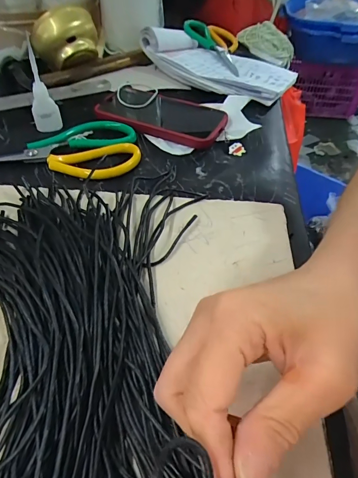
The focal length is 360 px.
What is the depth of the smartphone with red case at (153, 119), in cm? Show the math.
Opposite edges: (104, 98), (221, 133)
Actual size ≈ 16.0 cm
Size in pixels = sqrt((221 - 104)^2 + (133 - 98)^2) = 122 px
Distance from the camera = focal length * actual size / size in pixels = 360 * 16.0 / 122 = 47.2 cm
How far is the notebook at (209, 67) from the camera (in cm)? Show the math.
Opposite edges: (140, 31), (291, 86)
Actual size ≈ 24.6 cm
Size in pixels = sqrt((291 - 140)^2 + (86 - 31)^2) = 161 px
Distance from the camera = focal length * actual size / size in pixels = 360 * 24.6 / 161 = 55.0 cm
